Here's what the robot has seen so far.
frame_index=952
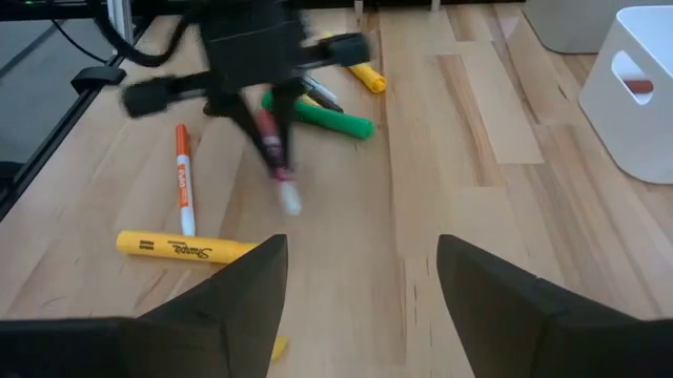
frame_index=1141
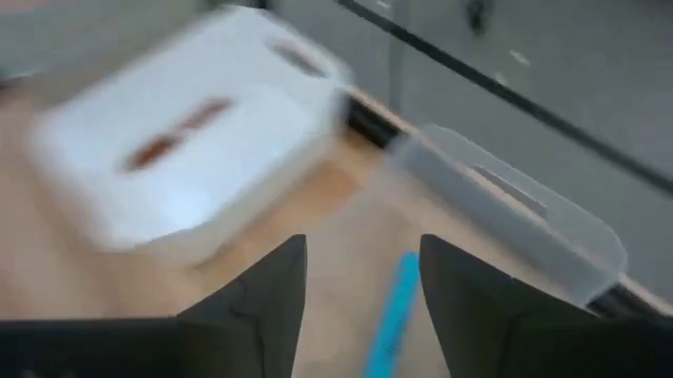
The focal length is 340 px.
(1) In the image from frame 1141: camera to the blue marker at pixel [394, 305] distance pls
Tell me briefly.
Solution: Somewhere near 241mm.
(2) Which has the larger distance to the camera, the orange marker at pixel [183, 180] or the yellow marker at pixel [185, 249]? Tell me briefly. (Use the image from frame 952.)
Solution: Probably the orange marker.
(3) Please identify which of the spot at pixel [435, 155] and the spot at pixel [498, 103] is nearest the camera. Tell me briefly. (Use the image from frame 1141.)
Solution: The spot at pixel [435, 155] is closest.
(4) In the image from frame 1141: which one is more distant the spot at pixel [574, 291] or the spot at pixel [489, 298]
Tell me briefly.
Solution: The spot at pixel [574, 291], it's more distant.
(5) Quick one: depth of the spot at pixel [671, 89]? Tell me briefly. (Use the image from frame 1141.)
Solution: The depth is 1250mm.
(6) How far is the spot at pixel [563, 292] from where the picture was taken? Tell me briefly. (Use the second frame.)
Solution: I'd say 244mm.
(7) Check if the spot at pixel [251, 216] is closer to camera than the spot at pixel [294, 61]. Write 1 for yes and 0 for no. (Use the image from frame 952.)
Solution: 0
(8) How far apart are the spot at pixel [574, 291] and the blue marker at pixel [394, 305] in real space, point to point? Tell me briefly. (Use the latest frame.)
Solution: I get 125mm.
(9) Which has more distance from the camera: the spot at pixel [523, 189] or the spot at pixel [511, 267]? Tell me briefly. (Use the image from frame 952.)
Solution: the spot at pixel [523, 189]
